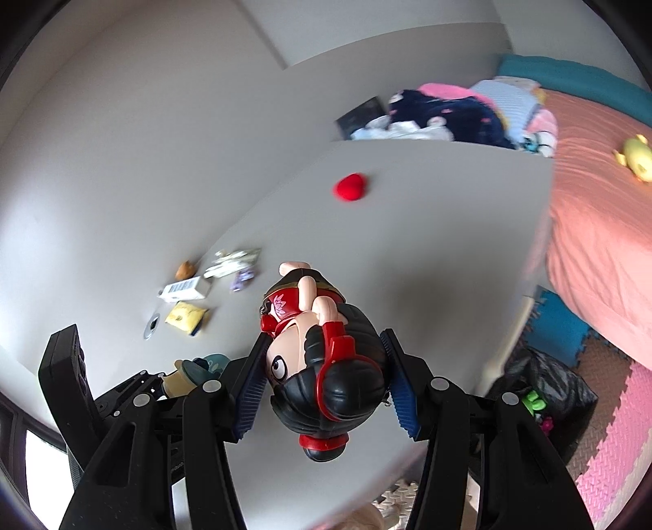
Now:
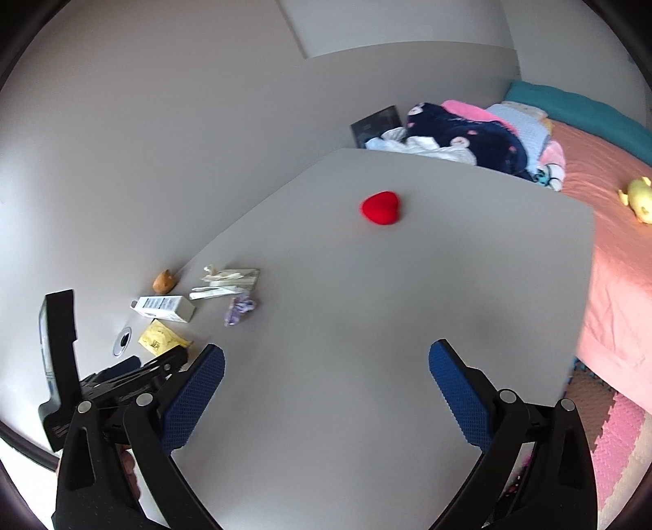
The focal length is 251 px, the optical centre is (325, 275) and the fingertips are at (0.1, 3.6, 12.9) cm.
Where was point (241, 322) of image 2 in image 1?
[245, 288]
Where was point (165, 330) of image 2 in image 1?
[187, 305]
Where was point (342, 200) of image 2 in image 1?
[320, 185]
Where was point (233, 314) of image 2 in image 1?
[237, 282]
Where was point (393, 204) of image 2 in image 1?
[360, 183]
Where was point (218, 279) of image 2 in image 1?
[226, 259]
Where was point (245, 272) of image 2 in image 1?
[248, 251]
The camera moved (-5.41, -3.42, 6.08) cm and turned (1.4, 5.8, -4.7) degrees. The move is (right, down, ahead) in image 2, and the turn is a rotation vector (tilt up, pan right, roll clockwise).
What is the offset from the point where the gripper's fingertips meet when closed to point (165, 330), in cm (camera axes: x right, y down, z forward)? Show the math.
In image 1: (187, 305)
Lens distortion: too large to triangulate
Depth by eye ≈ 27.2 cm
Right of the camera ≈ -20.7 cm
Down from the camera ≈ 7.1 cm
Offset = (right, down, depth) - fingertips = (-20.7, 7.1, 27.2) - (0.1, 3.6, 12.9) = (-20.8, 3.5, 14.3) cm
Between the fingers? no
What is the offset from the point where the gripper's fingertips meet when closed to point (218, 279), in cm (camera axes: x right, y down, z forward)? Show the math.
In image 1: (226, 259)
Lens distortion: too large to triangulate
Depth by eye ≈ 28.3 cm
Right of the camera ≈ -12.9 cm
Down from the camera ≈ 0.5 cm
Offset = (right, down, depth) - fingertips = (-12.9, 0.5, 28.3) - (0.1, 3.6, 12.9) = (-13.0, -3.1, 15.4) cm
Between the fingers? no
